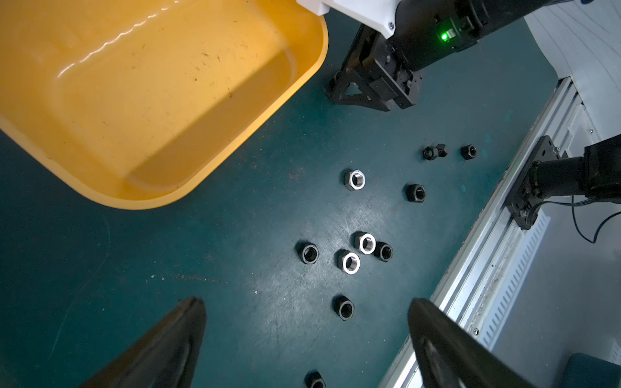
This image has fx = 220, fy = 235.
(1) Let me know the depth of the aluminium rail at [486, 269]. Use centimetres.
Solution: approx. 36.2 cm
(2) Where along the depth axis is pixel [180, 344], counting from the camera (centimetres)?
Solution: approx. 7.8 cm
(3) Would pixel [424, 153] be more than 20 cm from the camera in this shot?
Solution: yes
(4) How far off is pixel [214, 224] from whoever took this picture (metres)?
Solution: approx. 0.223 m
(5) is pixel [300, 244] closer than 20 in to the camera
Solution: yes
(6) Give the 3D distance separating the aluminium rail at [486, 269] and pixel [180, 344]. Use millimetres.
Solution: approx. 454 mm
